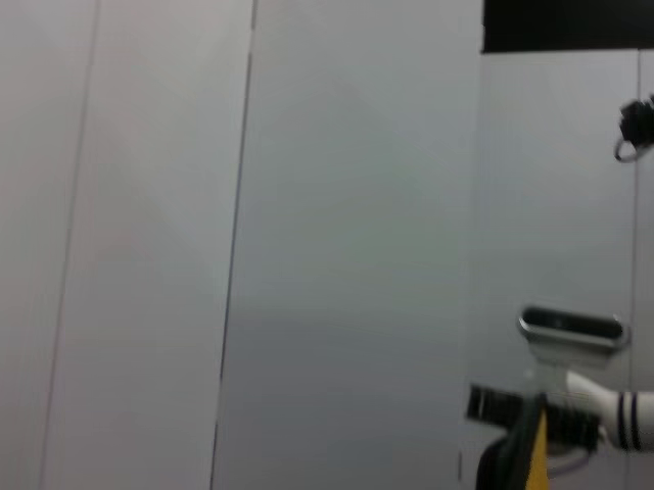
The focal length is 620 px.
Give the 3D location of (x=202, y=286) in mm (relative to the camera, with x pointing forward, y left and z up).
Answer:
(889, 168, -55)

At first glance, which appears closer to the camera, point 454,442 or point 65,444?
point 65,444

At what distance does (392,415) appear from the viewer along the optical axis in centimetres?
96.3

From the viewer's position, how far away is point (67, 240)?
0.63 meters

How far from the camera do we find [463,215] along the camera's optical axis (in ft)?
3.24

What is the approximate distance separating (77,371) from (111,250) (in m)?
0.14

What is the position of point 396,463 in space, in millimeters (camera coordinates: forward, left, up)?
(954, -117, -330)

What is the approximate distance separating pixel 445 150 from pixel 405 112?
0.09m

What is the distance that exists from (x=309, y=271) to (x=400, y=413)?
263mm

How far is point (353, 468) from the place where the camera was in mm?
958

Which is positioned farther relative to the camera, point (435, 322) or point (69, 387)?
point (435, 322)

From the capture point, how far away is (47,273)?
0.61 meters

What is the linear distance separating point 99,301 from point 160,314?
0.403 ft

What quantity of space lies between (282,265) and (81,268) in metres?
0.40

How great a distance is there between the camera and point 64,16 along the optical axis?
0.61m

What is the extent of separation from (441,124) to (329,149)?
18.7 cm

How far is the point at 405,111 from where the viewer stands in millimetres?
1022

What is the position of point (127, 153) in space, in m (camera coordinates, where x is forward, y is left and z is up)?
(0.714, 0.220, 0.108)

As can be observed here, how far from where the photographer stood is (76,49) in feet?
2.06

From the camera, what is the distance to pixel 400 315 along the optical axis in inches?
38.61

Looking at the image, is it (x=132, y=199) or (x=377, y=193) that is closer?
(x=132, y=199)
